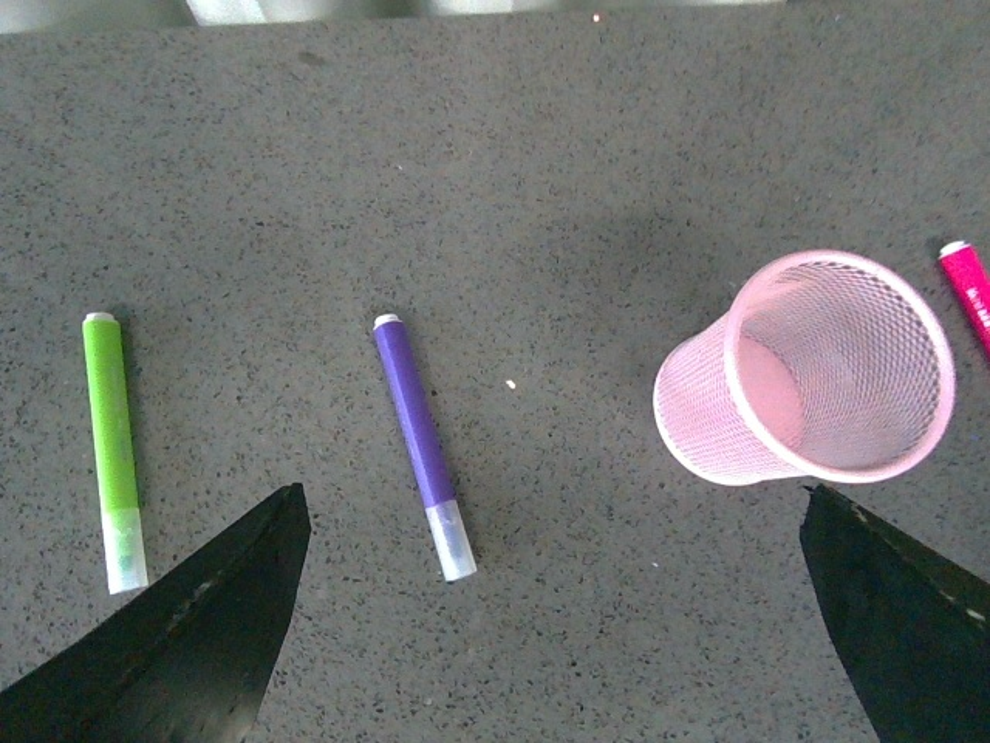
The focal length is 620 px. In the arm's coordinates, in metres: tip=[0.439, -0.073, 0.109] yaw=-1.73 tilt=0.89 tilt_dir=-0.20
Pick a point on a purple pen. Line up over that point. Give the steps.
Purple pen: at (452, 542)
Spot straight below the gripper: (480, 579)
Offset right in the picture ≈ -0.015 m
Offset up in the picture ≈ 0.015 m
Picture right, in the arm's axes = (cos(yaw), sin(yaw)) = (cos(-1.73), sin(-1.73)) = (-0.159, -0.987)
Picture up, in the arm's axes = (-sin(yaw), cos(yaw)) = (0.987, -0.159)
Move = offset right × picture right + offset up × picture up = -0.015 × (-0.159, -0.987) + 0.015 × (0.987, -0.159) = (0.017, 0.012) m
New position = tip + move = (0.439, -0.073) + (0.017, 0.012) = (0.456, -0.061) m
Distance to move = √(0.017² + 0.012²) = 0.021 m
Lined up before moving (within 0.02 m)? 0.021 ≥ 0.02, so no
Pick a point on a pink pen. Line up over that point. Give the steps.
Pink pen: at (961, 262)
Spot straight below the gripper: (480, 579)
Offset right in the picture ≈ 0.273 m
Offset up in the picture ≈ 0.180 m
Picture right, in the arm's axes = (cos(yaw), sin(yaw)) = (cos(-1.73), sin(-1.73)) = (-0.159, -0.987)
Picture up, in the arm's axes = (-sin(yaw), cos(yaw)) = (0.987, -0.159)
Move = offset right × picture right + offset up × picture up = 0.273 × (-0.159, -0.987) + 0.180 × (0.987, -0.159) = (0.134, -0.298) m
New position = tip + move = (0.439, -0.073) + (0.134, -0.298) = (0.573, -0.371) m
Distance to move = √(0.134² + (-0.298)²) = 0.327 m
Lined up before moving (within 0.02 m)? 0.327 ≥ 0.02, so no
